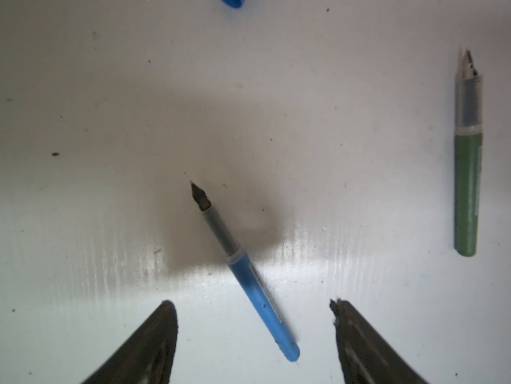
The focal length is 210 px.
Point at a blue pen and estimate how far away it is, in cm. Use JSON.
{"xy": [246, 272], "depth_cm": 12.0}
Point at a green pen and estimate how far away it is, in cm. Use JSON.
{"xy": [467, 156], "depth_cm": 13.1}
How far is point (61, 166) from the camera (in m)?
0.10
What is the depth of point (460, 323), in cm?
16.9
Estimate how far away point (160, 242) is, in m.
0.12
